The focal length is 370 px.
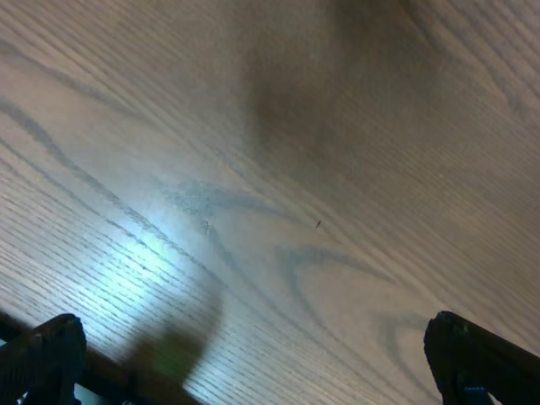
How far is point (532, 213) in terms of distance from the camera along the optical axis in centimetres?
33.7

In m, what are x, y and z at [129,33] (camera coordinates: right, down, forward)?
(-0.112, -0.135, 0.285)

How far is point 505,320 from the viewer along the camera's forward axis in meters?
0.346

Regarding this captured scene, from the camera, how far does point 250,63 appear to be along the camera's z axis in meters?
0.297

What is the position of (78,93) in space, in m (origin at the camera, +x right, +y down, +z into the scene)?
(-0.154, -0.087, 0.286)

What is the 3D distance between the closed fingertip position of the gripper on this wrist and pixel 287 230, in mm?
222

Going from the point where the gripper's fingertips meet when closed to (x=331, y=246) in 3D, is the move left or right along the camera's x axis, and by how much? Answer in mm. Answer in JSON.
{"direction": "right", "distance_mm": 58}

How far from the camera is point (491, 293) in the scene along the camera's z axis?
342 millimetres

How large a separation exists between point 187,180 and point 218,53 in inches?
4.18

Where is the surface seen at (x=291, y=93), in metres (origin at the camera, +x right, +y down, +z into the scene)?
(0.018, -0.090, 0.303)

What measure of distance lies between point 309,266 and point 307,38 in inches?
7.51

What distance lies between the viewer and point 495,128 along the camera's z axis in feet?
1.065

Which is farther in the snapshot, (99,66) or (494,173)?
(494,173)

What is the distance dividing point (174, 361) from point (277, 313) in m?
0.101

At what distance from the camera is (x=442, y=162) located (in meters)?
0.323

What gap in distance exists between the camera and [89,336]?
31.0 cm

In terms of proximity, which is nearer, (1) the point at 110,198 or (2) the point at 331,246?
(1) the point at 110,198

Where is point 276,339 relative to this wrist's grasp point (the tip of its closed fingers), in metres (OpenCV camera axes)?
(0.010, 0.088, 0.231)

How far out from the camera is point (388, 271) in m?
0.329

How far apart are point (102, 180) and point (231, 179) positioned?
0.106m

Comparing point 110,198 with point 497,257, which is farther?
point 497,257

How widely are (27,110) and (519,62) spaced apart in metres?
0.413

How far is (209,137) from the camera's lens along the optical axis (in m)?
0.300

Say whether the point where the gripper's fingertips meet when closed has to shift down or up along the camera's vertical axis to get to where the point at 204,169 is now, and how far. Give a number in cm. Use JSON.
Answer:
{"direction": "up", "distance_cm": 6.2}

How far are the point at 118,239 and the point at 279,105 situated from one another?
175 millimetres
